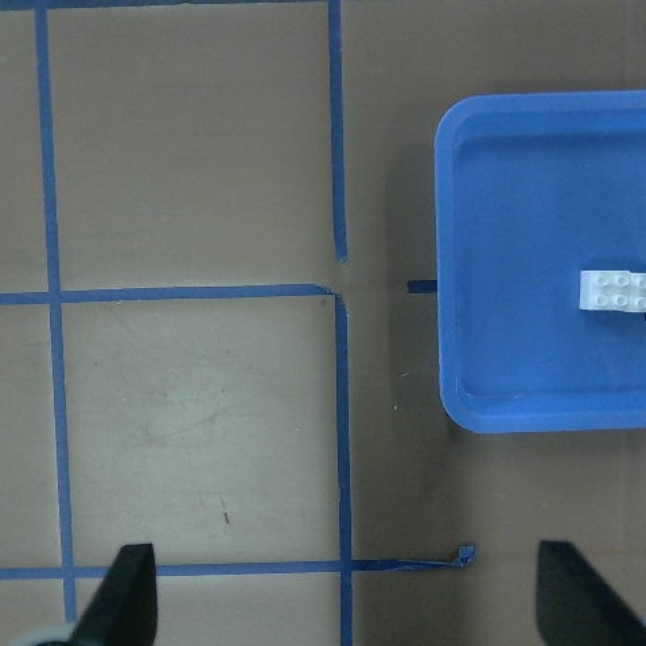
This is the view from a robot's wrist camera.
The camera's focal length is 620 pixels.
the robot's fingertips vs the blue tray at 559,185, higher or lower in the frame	lower
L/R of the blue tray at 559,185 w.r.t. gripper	right
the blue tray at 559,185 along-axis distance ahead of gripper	37.6 cm
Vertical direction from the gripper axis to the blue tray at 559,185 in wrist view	up
